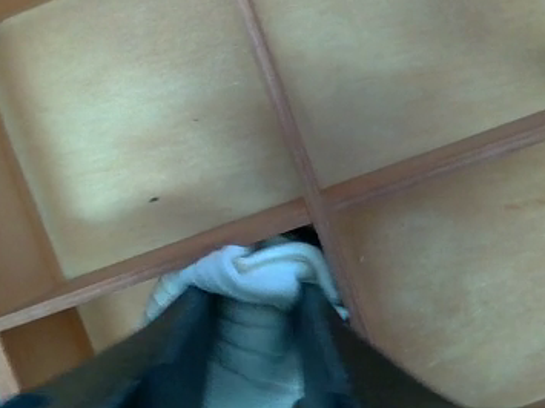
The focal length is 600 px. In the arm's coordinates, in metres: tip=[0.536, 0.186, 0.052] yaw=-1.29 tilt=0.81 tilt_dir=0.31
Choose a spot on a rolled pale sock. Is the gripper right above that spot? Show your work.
Rolled pale sock: pixel (243, 375)
Spot straight below the gripper: (254, 296)
Offset right in the picture ≈ -0.002 m
Offset up in the picture ≈ -0.019 m
Picture right, in the arm's axes = (cos(yaw), sin(yaw)) = (cos(-1.29), sin(-1.29)) = (0.277, -0.961)
Picture up, in the arm's axes = (-sin(yaw), cos(yaw)) = (0.961, 0.277)
Move = offset right × picture right + offset up × picture up = -0.002 × (0.277, -0.961) + (-0.019) × (0.961, 0.277) = (-0.019, -0.003) m
Goal = tip + move = (0.536, 0.186) + (-0.019, -0.003) = (0.517, 0.183) m
Distance to move = √((-0.019)² + (-0.003)²) = 0.019 m
Lined up (within 0.02 m)? 0.019 < 0.02, so yes
